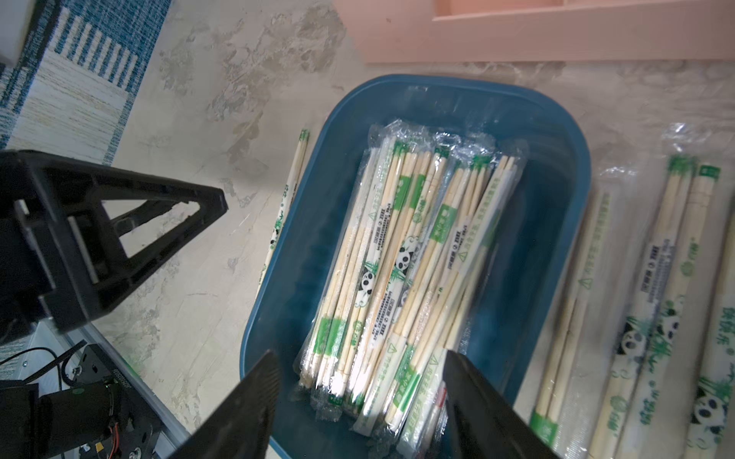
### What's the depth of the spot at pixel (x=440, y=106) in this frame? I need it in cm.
18.3 centimeters

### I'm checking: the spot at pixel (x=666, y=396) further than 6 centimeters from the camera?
Yes

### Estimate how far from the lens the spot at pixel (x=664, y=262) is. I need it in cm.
15.3 centimeters

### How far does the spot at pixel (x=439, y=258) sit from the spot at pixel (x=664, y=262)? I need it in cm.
12.8 centimeters

